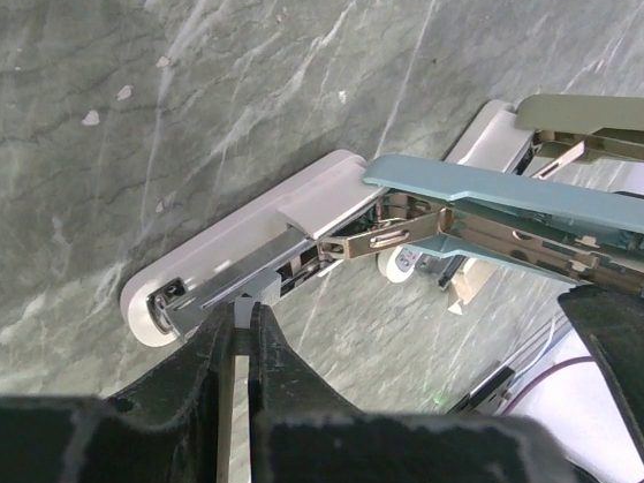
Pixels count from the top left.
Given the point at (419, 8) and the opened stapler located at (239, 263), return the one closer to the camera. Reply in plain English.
Looking at the point at (419, 8) and the opened stapler located at (239, 263), what sits nearer the lens is the opened stapler located at (239, 263).
